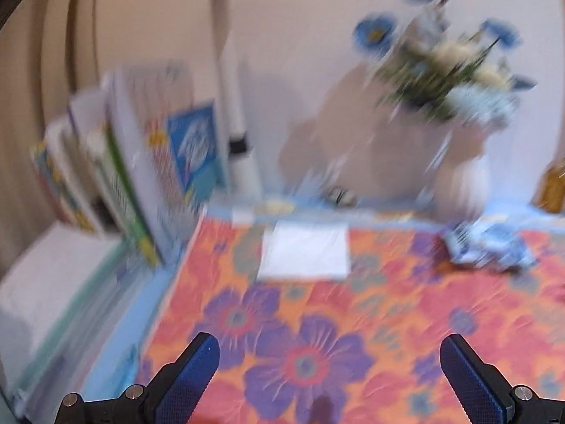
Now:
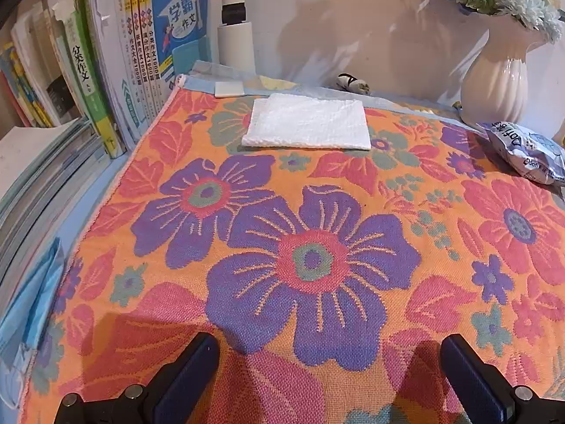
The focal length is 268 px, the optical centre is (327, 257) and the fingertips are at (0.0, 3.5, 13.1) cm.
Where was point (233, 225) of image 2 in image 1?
[257, 343]
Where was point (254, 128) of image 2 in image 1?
[265, 261]
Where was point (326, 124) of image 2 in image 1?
[317, 255]
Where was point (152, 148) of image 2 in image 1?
[191, 274]
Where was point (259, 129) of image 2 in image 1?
[268, 263]
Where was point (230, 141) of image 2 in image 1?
[249, 271]
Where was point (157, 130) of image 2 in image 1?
[193, 259]
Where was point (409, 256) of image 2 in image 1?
[367, 360]
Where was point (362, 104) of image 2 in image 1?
[346, 227]
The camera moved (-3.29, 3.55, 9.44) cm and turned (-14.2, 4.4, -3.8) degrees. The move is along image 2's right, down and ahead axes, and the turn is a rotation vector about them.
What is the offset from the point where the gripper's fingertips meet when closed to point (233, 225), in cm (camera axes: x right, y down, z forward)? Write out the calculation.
In image 1: (257, 343)
Lens distortion: too large to triangulate
Estimated depth ≈ 15.3 cm
Right of the camera ≈ -5.7 cm
Down from the camera ≈ -1.9 cm
From the fingertips = (right, down, depth) − fingertips = (-5.7, -1.9, 15.3) − (0.0, 3.5, 13.1) = (-5.7, -5.4, 2.2) cm
Between the fingers? no
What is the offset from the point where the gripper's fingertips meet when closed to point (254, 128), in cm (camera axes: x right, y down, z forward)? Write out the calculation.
In image 1: (265, 261)
Lens distortion: too large to triangulate
Estimated depth ≈ 21.6 cm
Right of the camera ≈ -6.6 cm
Down from the camera ≈ -11.8 cm
From the fingertips = (right, down, depth) − fingertips = (-6.6, -11.8, 21.6) − (0.0, 3.5, 13.1) = (-6.6, -15.3, 8.5) cm
Between the fingers? no
